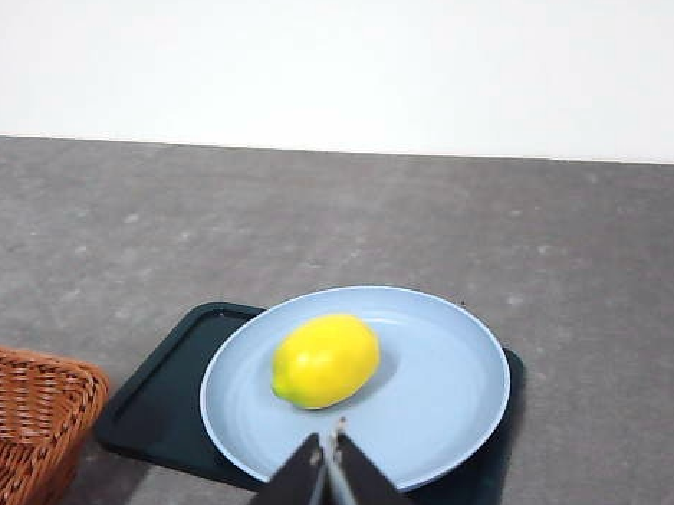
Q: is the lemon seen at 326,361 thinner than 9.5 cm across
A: yep
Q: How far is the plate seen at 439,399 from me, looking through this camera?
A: ~42.3 cm
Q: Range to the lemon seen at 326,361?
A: ~39.8 cm
